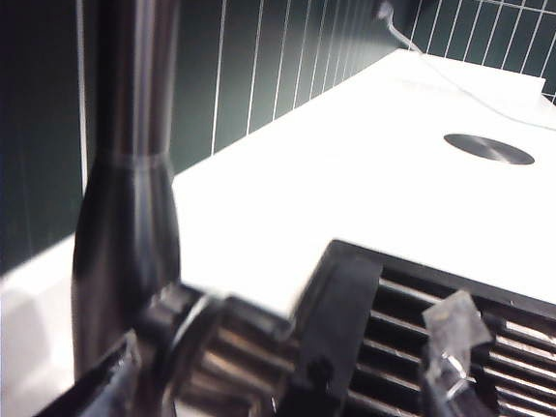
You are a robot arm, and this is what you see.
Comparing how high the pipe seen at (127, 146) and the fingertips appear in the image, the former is higher.
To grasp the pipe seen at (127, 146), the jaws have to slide left.
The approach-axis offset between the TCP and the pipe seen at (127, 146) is 7 centimetres.
